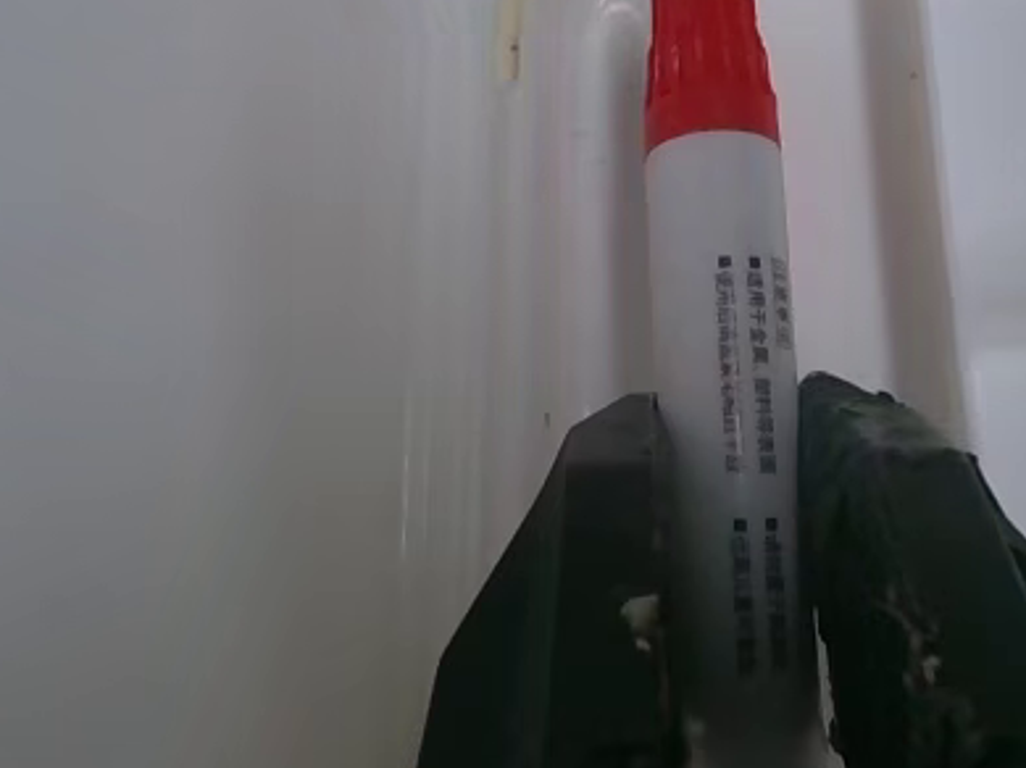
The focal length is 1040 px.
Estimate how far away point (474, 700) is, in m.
0.063
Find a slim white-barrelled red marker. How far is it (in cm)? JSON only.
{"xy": [716, 251], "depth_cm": 9.5}
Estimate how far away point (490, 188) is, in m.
0.133
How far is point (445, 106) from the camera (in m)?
0.136
